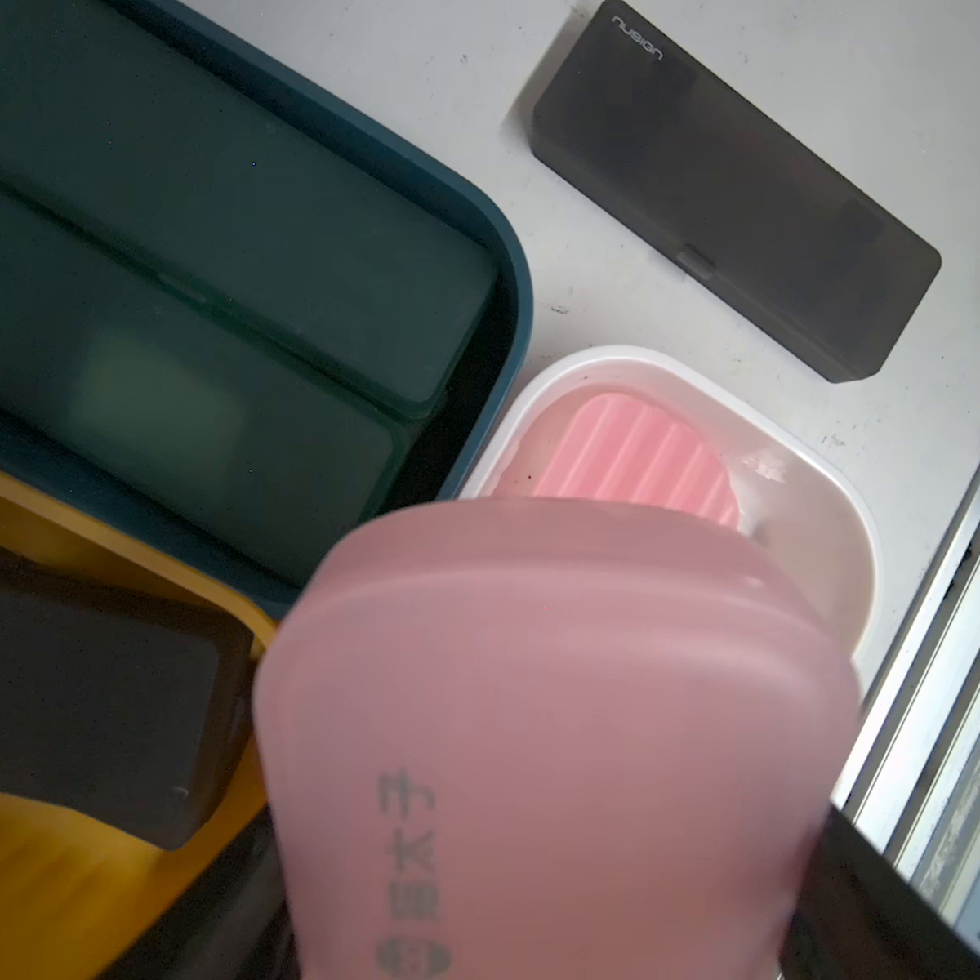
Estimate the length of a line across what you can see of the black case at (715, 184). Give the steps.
Physical size ≈ 19.4 cm
Edge pixels: (560, 64), (903, 329)
Size in the image = sqrt((903 - 560)^2 + (329 - 64)^2) = 433 px
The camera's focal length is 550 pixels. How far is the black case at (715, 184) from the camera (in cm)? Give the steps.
Depth = focal length * physical size / size in the image = 550 * 19.4 / 433 = 24.6 cm
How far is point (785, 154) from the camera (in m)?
0.254
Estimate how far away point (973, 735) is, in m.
0.284
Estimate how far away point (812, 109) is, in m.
0.281
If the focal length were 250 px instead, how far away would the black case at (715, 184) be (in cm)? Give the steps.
Depth = focal length * physical size / size in the image = 250 * 19.4 / 433 = 11.2 cm
